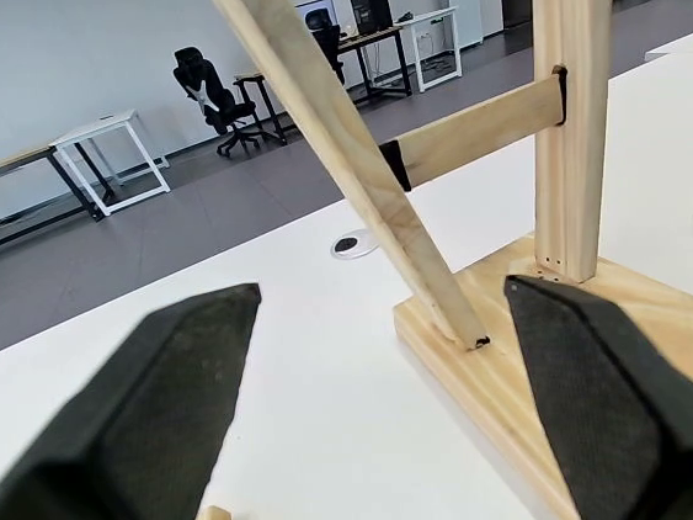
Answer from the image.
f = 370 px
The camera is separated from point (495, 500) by 17 centimeters.
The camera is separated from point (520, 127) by 20 centimeters.
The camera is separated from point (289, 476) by 21 centimeters.
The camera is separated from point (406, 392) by 24 centimeters.
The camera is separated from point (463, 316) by 21 centimeters.
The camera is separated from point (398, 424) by 22 centimeters.
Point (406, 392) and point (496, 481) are 7 centimeters apart.
